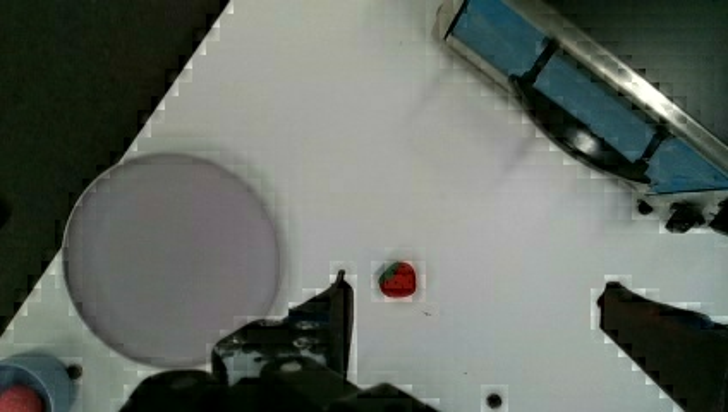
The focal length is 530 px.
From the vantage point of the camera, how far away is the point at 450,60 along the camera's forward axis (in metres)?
0.612

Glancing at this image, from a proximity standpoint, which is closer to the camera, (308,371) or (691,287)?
(308,371)

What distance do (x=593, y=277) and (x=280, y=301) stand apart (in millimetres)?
356

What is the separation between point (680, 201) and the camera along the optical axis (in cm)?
54.4

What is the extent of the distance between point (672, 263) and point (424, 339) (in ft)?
0.974

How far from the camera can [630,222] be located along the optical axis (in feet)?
2.001

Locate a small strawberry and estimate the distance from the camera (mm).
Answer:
(397, 278), 587 mm

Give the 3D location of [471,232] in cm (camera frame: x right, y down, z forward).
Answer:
(11.3, 3.7, 60.4)

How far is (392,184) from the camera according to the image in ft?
1.985

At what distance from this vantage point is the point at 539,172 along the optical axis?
609 mm

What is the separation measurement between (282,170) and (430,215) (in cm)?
17.6

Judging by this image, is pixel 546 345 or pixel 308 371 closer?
pixel 308 371

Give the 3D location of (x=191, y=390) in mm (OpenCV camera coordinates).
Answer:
(-32, 33, 93)

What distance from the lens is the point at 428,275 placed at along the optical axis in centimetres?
60.1

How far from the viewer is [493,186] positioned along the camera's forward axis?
1.991ft

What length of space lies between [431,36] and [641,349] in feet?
1.700

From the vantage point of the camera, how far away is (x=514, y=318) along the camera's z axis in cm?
60.2

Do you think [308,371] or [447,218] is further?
[447,218]
